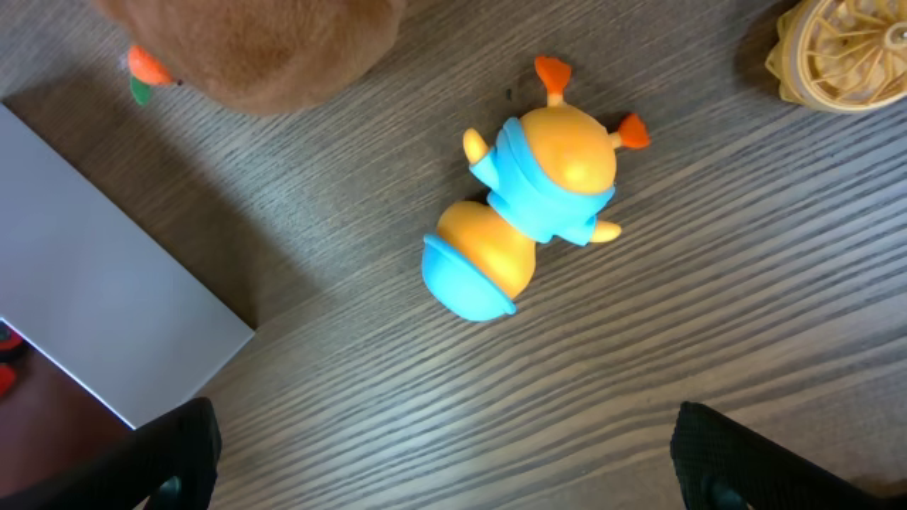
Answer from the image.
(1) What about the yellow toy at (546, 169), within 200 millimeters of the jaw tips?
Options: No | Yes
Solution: Yes
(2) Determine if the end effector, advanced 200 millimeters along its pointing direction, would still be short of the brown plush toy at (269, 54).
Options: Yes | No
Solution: No
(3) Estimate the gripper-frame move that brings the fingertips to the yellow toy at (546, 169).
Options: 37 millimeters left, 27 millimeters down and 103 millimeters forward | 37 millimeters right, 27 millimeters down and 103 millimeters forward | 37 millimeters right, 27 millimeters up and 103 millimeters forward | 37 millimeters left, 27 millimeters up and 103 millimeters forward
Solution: 37 millimeters right, 27 millimeters up and 103 millimeters forward
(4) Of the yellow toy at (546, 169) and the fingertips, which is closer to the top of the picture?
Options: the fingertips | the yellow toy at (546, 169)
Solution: the yellow toy at (546, 169)
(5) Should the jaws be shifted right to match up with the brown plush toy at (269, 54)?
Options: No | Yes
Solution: No
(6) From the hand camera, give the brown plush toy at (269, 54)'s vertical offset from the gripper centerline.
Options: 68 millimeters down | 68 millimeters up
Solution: 68 millimeters up
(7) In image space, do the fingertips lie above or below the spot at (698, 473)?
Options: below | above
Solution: above
